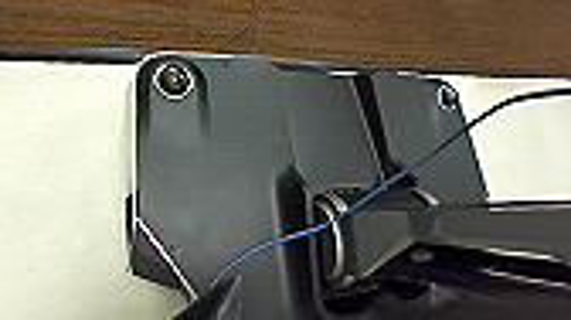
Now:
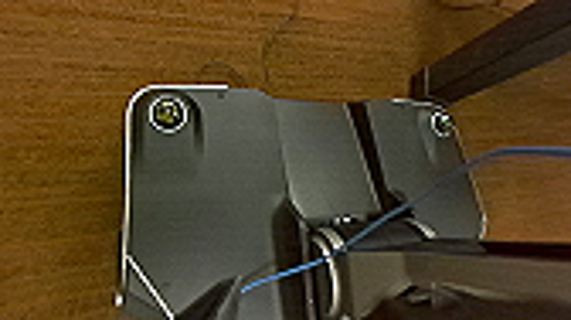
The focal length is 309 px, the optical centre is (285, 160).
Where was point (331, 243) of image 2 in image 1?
[336, 207]
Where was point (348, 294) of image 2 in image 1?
[351, 254]
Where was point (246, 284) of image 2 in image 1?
[252, 247]
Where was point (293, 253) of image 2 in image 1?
[299, 219]
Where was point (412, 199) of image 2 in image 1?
[416, 169]
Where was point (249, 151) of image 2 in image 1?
[255, 119]
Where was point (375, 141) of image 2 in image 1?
[380, 112]
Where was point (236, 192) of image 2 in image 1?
[242, 159]
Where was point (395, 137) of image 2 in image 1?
[401, 109]
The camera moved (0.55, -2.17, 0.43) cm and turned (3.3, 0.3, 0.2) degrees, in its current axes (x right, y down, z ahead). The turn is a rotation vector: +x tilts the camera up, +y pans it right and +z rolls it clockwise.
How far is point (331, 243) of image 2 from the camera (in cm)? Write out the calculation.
Same point in image 1: (336, 207)
Lens distortion: small
With the camera's turn undone = (336, 207) rotated by (-3.3, -0.3, -0.2) degrees = (335, 225)
Parallax in y = 225 - 243 = -18 px
Pixels from centre = 225 - 160 = 65 px
Depth = (focal length · move down - pixels from centre · move ahead) / parallax = (309 · (-2.17) - 65 · 0.43) / (-18) = (-670.53 - 27.95) / (-18) = -698.48 / (-18) = 38.8 cm
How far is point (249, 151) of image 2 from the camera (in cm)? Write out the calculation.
Same point in image 1: (255, 119)
Lens distortion: small
With the camera's turn undone = (255, 119) rotated by (-3.3, -0.3, -0.2) degrees = (253, 137)
Parallax in y = 137 - 151 = -14 px
Pixels from centre = 137 - 160 = -23 px
Depth = (focal length · move down - pixels from centre · move ahead) / parallax = (309 · (-2.17) - (-23) · 0.43) / (-14) = (-670.53 - (-9.89)) / (-14) = -660.64 / (-14) = 47.2 cm
